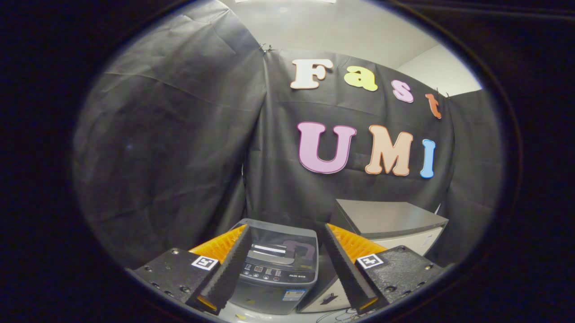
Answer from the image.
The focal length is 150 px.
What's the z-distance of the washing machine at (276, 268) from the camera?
35.4 cm
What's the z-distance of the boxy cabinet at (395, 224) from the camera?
29.7 cm
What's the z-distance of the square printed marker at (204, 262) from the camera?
5.8 cm
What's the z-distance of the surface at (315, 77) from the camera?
71.1 cm
